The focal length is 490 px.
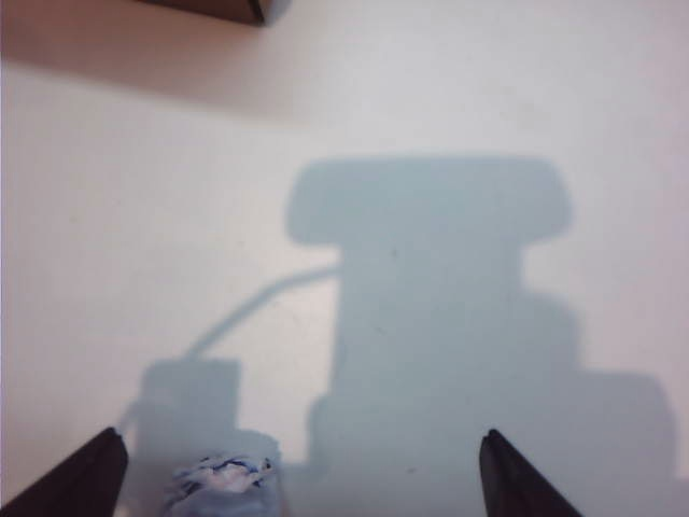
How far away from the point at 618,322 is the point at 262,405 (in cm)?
10.9

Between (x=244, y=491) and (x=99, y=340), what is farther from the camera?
(x=99, y=340)

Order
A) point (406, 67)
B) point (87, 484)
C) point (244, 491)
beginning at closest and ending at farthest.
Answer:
point (87, 484), point (244, 491), point (406, 67)

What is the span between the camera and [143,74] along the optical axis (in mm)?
159

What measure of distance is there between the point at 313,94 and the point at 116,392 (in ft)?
0.37

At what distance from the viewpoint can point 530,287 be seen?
0.15 metres

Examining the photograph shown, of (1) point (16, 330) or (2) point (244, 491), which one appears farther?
(1) point (16, 330)

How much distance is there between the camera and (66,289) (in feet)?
0.51

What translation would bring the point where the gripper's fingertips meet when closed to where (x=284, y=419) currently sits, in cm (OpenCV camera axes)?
(-1.1, 1.2, 5.3)

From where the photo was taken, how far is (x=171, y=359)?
6.01 inches

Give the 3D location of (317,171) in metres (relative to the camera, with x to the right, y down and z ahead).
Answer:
(-0.011, -0.027, 0.153)

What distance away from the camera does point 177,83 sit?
0.518 feet

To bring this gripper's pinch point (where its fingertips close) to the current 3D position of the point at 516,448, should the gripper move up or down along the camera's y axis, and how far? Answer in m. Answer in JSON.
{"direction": "down", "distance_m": 0.019}

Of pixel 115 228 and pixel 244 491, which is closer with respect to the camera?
pixel 244 491

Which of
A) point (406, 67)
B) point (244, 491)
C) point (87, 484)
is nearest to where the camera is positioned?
point (87, 484)

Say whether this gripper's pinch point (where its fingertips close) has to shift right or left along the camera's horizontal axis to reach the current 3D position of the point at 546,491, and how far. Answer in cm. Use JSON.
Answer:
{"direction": "right", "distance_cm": 4.1}

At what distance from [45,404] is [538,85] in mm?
182

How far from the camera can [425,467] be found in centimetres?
14.6

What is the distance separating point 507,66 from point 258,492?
0.474ft

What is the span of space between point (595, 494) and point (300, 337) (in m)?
0.10

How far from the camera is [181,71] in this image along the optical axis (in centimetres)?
15.8

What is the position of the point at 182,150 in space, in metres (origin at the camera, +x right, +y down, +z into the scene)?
(-0.054, -0.034, 0.156)

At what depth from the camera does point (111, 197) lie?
0.16m

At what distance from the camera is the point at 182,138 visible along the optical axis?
0.514ft

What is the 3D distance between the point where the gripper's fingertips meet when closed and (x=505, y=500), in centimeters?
3.7

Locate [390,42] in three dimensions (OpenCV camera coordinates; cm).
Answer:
(1.2, -6.7, 15.4)

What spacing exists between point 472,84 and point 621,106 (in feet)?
0.15
